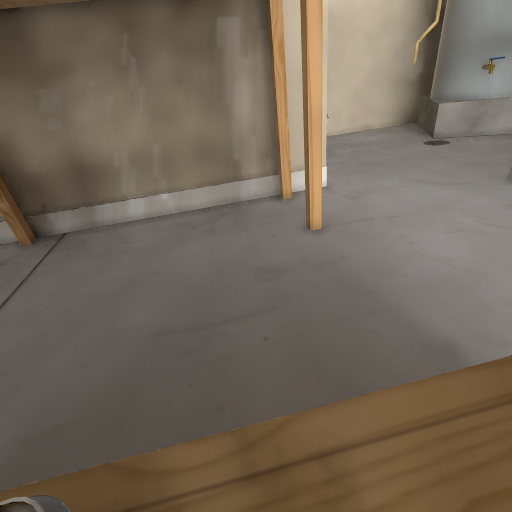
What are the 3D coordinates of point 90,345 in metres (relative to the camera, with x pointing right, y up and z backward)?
(-0.346, -0.187, -0.605)

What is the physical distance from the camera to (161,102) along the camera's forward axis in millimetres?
1020

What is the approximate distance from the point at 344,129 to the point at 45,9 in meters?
1.997

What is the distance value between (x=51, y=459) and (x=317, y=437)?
39.4 centimetres

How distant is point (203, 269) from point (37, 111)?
0.795 metres

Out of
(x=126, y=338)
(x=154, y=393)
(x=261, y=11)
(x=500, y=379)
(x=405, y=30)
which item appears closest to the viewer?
(x=500, y=379)

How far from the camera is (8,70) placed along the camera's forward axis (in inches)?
35.43

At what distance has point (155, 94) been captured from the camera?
1005 millimetres

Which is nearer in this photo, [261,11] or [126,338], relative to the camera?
[126,338]

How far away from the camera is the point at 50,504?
0.556ft

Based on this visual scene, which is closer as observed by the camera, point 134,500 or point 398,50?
point 134,500

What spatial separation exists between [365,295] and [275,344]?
0.783 ft

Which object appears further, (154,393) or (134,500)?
(154,393)

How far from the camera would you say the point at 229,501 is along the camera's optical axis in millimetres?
253

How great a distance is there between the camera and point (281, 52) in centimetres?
95.4

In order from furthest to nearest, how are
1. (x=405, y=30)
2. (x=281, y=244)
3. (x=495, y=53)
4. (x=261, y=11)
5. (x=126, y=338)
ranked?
(x=405, y=30) > (x=495, y=53) > (x=261, y=11) > (x=281, y=244) > (x=126, y=338)

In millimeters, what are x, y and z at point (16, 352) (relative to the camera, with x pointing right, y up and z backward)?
(-507, -204, -612)

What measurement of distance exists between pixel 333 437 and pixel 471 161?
1.553m

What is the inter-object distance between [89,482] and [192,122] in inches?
42.02

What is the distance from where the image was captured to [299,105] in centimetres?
111.3

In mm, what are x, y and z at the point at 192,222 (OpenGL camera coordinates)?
(-244, 129, -1109)

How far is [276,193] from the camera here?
1.256m

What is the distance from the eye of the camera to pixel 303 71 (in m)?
0.735
